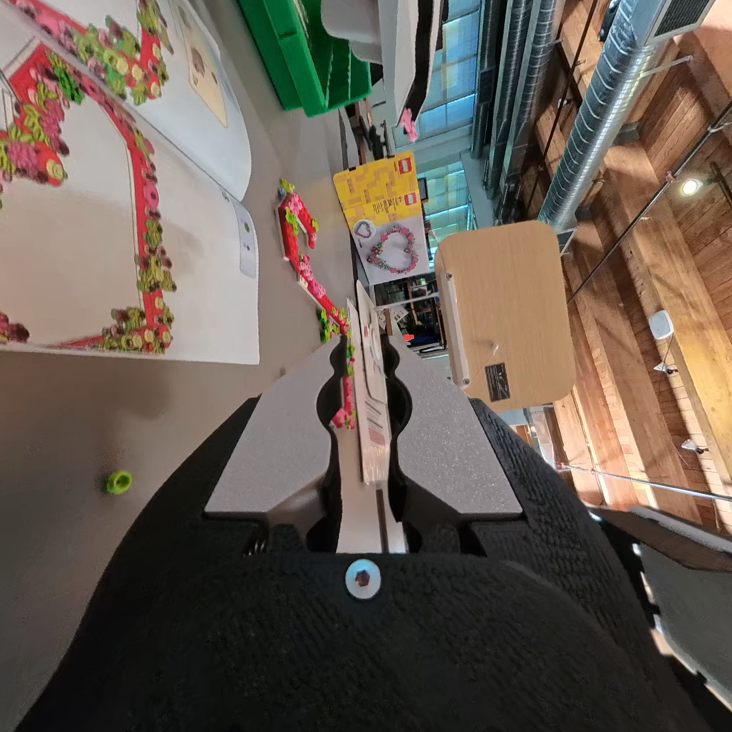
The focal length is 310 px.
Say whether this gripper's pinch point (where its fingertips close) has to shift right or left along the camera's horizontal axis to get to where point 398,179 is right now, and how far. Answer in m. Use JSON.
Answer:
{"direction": "right", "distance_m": 0.056}

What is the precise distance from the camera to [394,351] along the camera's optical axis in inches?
4.71

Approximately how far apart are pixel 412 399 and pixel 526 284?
0.58 metres

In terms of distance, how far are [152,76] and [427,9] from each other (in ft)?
0.55

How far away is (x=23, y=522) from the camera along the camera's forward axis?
9.0cm

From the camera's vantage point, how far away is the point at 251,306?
0.22 m

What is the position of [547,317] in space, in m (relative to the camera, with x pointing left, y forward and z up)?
(-0.341, 0.577, 0.091)

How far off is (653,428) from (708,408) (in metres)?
1.25

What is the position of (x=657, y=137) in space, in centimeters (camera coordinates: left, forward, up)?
(-299.6, 315.7, 235.0)

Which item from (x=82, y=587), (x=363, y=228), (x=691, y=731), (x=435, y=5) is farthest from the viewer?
(x=363, y=228)

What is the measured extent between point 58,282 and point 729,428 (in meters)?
4.09

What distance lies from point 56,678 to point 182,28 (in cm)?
27.3

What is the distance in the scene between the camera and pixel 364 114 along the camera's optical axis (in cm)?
248.0

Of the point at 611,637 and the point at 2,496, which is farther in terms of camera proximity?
the point at 2,496

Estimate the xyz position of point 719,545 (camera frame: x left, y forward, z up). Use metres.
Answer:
(-0.406, 0.353, -0.207)

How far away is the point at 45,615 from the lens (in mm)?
91

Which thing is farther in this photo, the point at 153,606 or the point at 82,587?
the point at 82,587

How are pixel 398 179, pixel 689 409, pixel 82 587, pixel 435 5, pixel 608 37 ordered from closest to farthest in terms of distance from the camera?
1. pixel 82 587
2. pixel 435 5
3. pixel 398 179
4. pixel 608 37
5. pixel 689 409

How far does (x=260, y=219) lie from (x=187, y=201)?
0.333ft

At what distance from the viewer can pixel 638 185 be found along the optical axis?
3.27 meters

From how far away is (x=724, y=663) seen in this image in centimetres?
37.4

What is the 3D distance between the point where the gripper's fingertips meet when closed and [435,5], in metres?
0.22

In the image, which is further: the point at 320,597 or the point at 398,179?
the point at 398,179

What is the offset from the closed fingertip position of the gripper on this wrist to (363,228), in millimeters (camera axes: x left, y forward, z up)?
(4, 443, 254)

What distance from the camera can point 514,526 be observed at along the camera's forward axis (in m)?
0.06

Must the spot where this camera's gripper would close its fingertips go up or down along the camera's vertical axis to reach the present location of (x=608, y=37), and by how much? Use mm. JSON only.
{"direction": "up", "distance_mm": 2517}

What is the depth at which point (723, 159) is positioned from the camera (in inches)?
99.83
